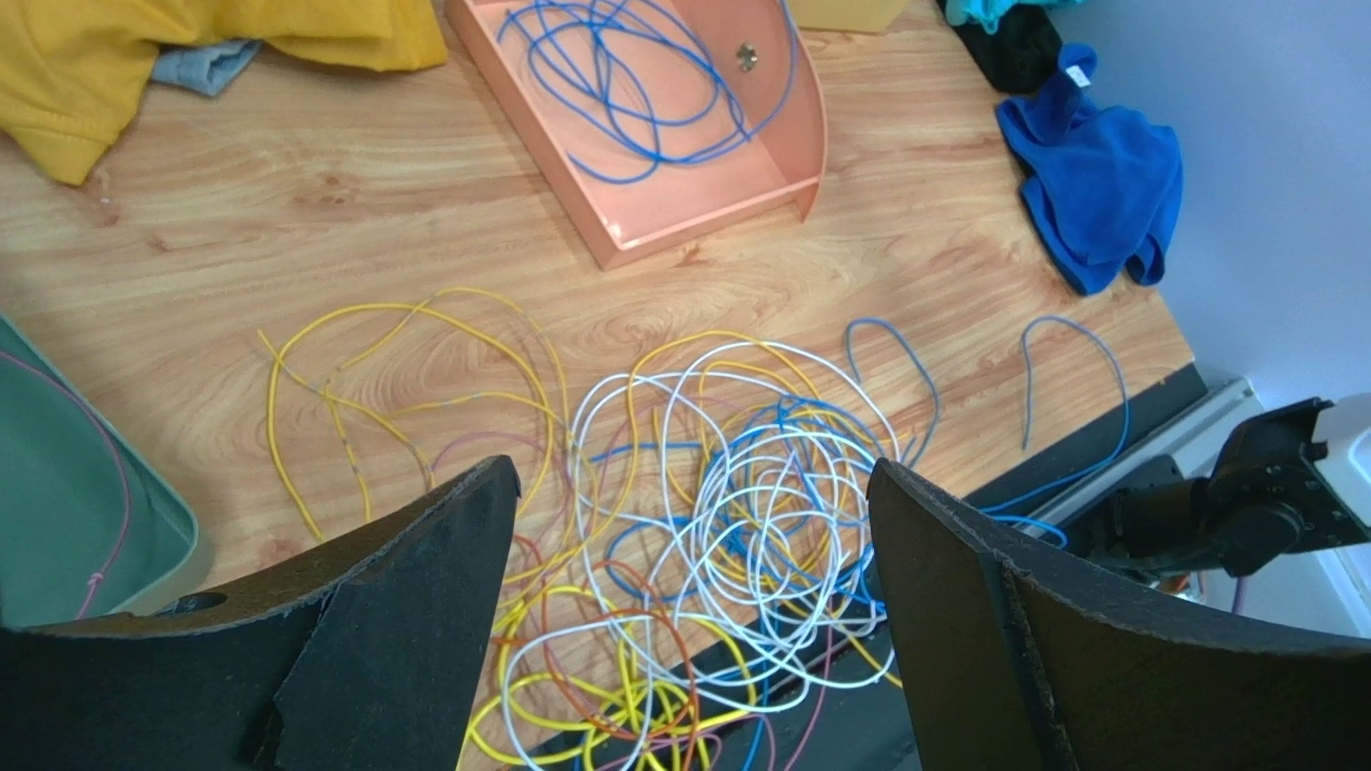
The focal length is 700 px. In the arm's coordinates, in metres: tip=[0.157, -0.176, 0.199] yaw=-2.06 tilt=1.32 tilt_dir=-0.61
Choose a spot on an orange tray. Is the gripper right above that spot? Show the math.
Orange tray: pixel (639, 217)
Going straight down, the gripper lands at: (501, 589)
Gap right in the image: about 0.053 m
Gap up in the image: about 0.216 m
Image right, in the arm's axes = (cos(yaw), sin(yaw)) = (cos(-2.06), sin(-2.06)) = (-0.470, -0.883)
Image up, in the arm's axes = (-sin(yaw), cos(yaw)) = (0.883, -0.470)
Move = gap right * image right + gap up * image up = 0.053 * (-0.470, -0.883) + 0.216 * (0.883, -0.470) = (0.166, -0.148) m
New position = tip + move = (0.157, -0.176) + (0.166, -0.148) = (0.323, -0.324) m
Distance to move = sqrt(0.166^2 + (-0.148)^2) = 0.222 m
Lined up (within 0.02 m)? 0.222 >= 0.02, so no
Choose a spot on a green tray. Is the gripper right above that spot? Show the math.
Green tray: pixel (59, 472)
Going straight down, the gripper lands at: (501, 589)
Gap right in the image: about -0.165 m
Gap up in the image: about 0.029 m
Image right, in the arm's axes = (cos(yaw), sin(yaw)) = (cos(-2.06), sin(-2.06)) = (-0.470, -0.883)
Image up, in the arm's axes = (-sin(yaw), cos(yaw)) = (0.883, -0.470)
Move = gap right * image right + gap up * image up = -0.165 * (-0.470, -0.883) + 0.029 * (0.883, -0.470) = (0.103, 0.132) m
New position = tip + move = (0.157, -0.176) + (0.103, 0.132) = (0.260, -0.044) m
Distance to move = sqrt(0.103^2 + 0.132^2) = 0.167 m
Lined up (within 0.02 m)? 0.167 >= 0.02, so no
